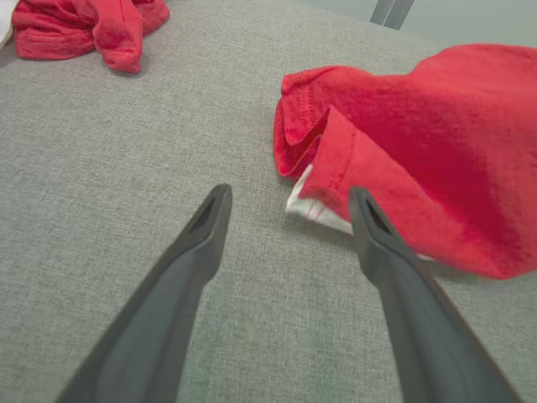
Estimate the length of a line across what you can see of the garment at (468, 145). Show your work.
True size ~ 13.7 cm
Endpoints: (468, 45), (468, 270)
Size in the image = 270 - 45 = 225 px
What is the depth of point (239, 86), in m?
0.23
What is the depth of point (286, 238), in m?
0.17
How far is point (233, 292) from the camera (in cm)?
14.6
